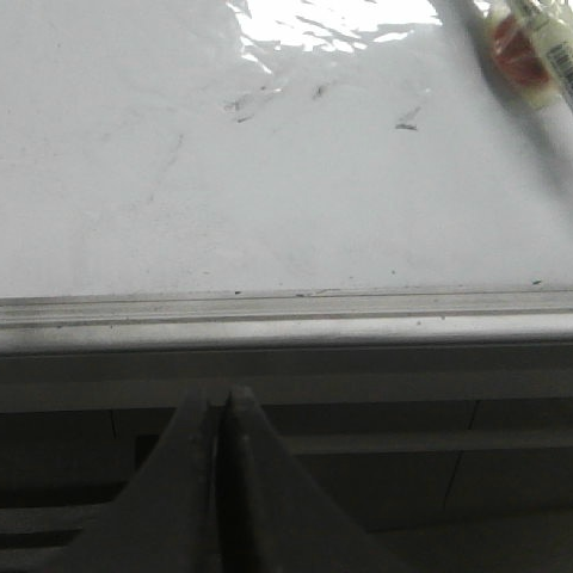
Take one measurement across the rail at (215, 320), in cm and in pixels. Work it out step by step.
Real size ≈ 1.7 cm
Opposite edges: (215, 297), (216, 346)
Apparent size = √((216 - 215)² + (346 - 297)²) = 49 px
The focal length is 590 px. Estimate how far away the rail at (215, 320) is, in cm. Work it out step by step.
Distance = focal length · real size / apparent size = 590 · 1.7 / 49 = 20.5 cm
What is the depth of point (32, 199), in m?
0.21
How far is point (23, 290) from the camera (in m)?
0.21
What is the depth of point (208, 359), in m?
0.20
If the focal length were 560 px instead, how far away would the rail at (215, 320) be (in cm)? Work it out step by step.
Distance = focal length · real size / apparent size = 560 · 1.7 / 49 = 19.4 cm
